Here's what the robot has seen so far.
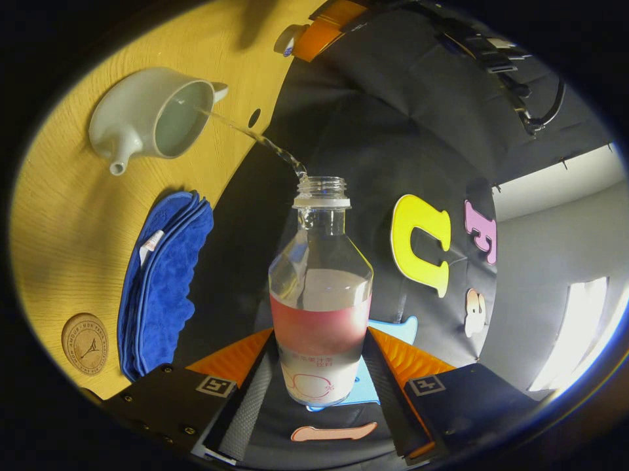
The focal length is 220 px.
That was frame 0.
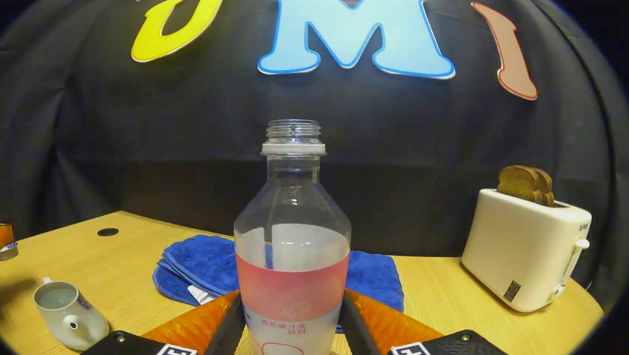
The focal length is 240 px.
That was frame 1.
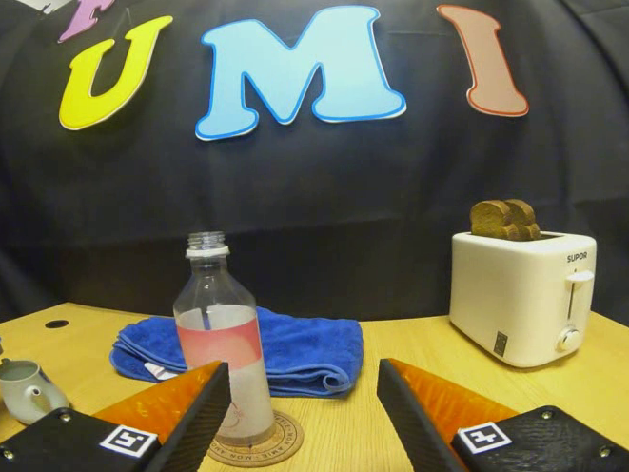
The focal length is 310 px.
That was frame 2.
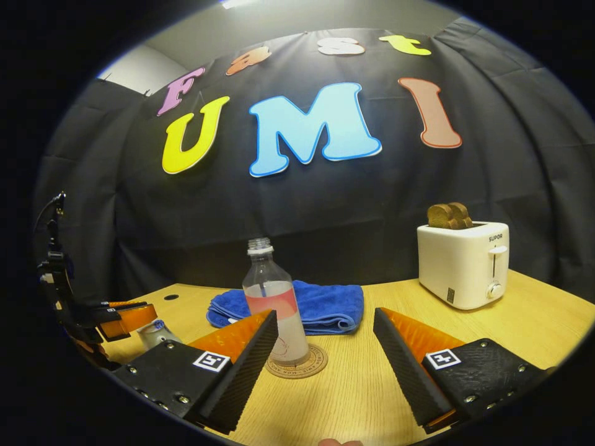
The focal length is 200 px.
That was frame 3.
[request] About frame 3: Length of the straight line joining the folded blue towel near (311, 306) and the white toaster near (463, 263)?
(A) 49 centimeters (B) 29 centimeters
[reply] B
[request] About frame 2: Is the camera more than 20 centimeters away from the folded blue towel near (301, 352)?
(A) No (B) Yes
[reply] B
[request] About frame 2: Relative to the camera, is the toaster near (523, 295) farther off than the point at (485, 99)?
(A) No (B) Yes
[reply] A
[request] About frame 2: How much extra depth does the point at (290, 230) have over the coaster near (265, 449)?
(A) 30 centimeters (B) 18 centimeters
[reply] A
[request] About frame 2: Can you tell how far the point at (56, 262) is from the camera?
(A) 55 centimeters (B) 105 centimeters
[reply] A
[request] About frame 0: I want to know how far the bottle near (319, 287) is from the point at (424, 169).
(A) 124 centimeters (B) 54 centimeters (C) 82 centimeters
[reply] C
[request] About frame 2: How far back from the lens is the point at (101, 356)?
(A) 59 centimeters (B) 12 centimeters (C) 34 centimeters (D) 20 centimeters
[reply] C
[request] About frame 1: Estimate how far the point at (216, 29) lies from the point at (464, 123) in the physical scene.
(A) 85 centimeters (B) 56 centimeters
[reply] B
